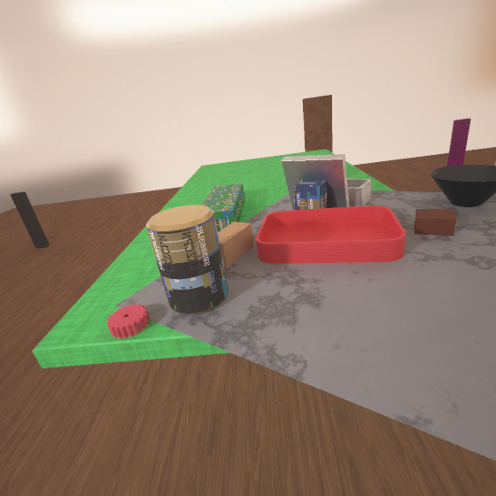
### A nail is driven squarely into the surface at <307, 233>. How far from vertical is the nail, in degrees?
Approx. 0 degrees.

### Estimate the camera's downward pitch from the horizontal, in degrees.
Approx. 25 degrees.

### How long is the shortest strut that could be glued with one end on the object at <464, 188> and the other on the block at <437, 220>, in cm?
Approx. 6.4 centimetres.

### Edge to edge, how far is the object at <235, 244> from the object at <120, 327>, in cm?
Approx. 12.5 centimetres.

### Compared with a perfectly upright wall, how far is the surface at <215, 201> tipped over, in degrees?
Approx. 90 degrees.

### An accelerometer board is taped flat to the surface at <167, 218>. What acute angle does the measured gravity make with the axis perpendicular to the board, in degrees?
Approx. 0 degrees.

